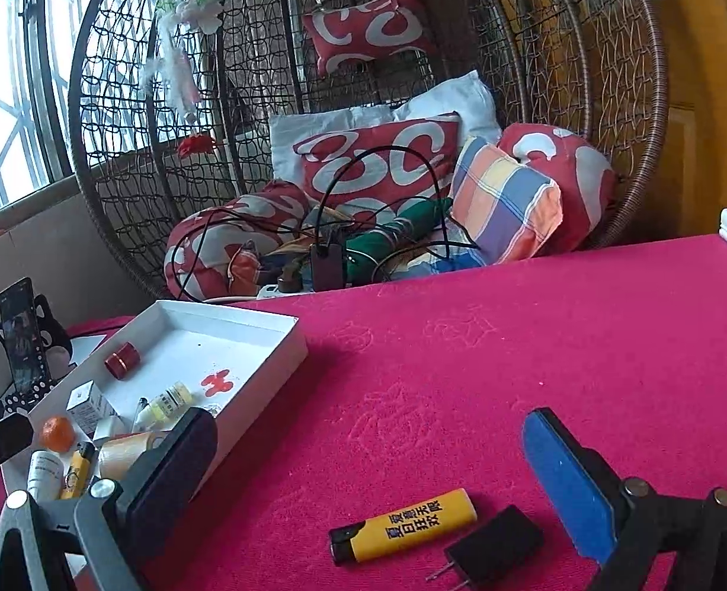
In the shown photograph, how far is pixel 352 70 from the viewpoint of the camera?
34.57 inches

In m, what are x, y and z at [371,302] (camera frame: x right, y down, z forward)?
(0.009, 0.007, 0.393)

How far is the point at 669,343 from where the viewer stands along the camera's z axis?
21.7 centimetres

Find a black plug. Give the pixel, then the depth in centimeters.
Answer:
(492, 551), 13.0 centimeters

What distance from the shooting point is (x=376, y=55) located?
2.554 feet

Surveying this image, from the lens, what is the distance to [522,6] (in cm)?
59.8

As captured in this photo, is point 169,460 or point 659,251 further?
point 659,251

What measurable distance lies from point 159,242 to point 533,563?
0.693 m

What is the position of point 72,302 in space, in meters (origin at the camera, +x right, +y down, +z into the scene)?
(-0.594, 0.011, 0.571)

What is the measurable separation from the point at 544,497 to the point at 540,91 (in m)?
0.770

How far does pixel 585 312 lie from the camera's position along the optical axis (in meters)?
0.283

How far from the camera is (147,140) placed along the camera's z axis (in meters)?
0.629

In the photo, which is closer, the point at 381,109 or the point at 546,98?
the point at 546,98

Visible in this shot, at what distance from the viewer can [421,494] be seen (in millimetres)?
189

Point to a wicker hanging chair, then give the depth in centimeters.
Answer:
(634,98), 35.8 centimeters

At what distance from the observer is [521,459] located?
0.190 m

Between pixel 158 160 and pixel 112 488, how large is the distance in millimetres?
769

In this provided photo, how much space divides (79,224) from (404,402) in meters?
0.765
